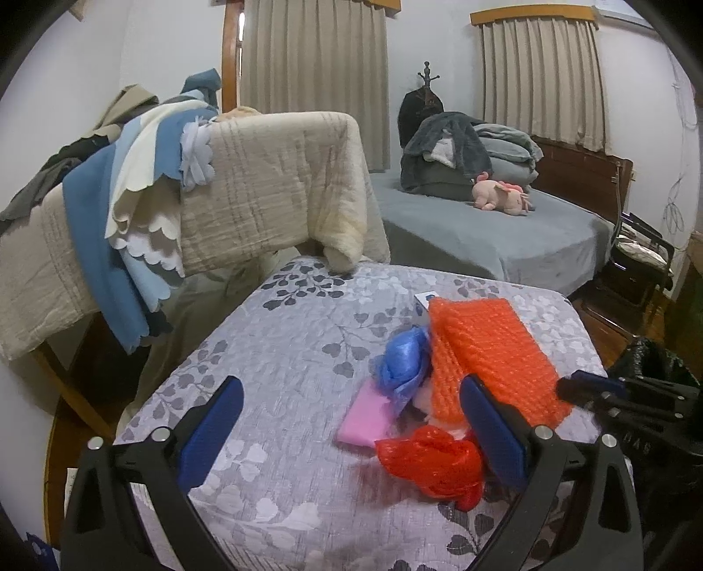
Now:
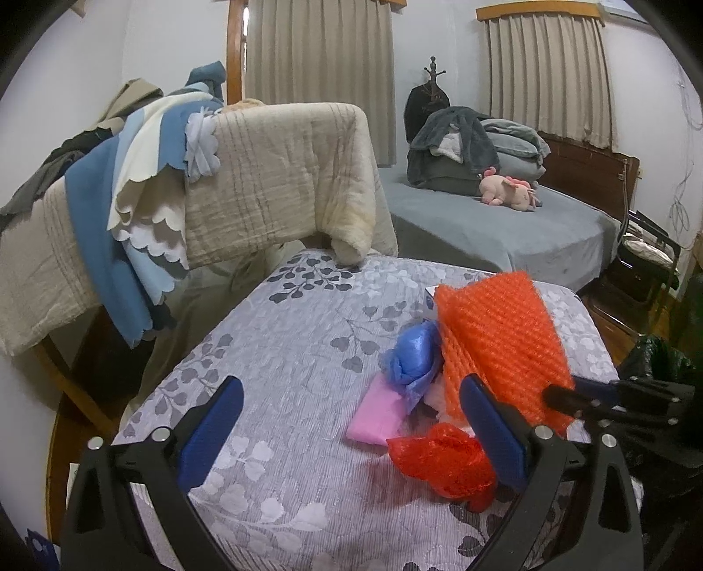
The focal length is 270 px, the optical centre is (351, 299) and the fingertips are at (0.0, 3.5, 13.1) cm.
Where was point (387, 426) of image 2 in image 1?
[377, 429]
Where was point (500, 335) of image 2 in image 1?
[489, 342]
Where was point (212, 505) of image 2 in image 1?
[209, 506]
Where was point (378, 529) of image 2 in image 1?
[369, 527]
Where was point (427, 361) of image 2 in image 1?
[415, 366]
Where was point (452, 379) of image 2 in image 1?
[439, 384]
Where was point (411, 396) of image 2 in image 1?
[399, 399]
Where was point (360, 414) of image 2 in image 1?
[350, 417]
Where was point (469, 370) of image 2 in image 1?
[456, 375]
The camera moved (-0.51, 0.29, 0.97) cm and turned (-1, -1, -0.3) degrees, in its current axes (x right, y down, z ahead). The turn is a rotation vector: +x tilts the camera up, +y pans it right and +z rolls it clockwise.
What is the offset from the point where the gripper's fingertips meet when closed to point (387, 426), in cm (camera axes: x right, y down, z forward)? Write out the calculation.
In image 1: (377, 429)
Lens distortion: small
Corrected for the turn = (377, 429) rotated by (1, 1, 0.3) degrees = (381, 424)
Shift in x = 381 − 387 = -6 px, too small to triangulate
Depth ≈ 19.9 cm
Right of the camera ≈ 3.0 cm
Down from the camera ≈ 10.3 cm
From the fingertips = (right, down, depth) − fingertips = (3.0, 10.3, 19.9) − (0.0, 3.5, 13.1) = (3.0, 6.8, 6.8) cm
Would the fingertips close on that exact spot? no
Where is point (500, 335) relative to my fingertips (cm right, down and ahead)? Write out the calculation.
In image 1: (489, 342)
Lens distortion: too large to triangulate
Depth ≈ 18.8 cm
Right of the camera ≈ 11.8 cm
Down from the camera ≈ 2.9 cm
From the fingertips = (right, down, depth) − fingertips = (11.8, 2.9, 18.8) − (0.0, 3.5, 13.1) = (11.8, -0.6, 5.7) cm
Would the fingertips close on that exact spot? no
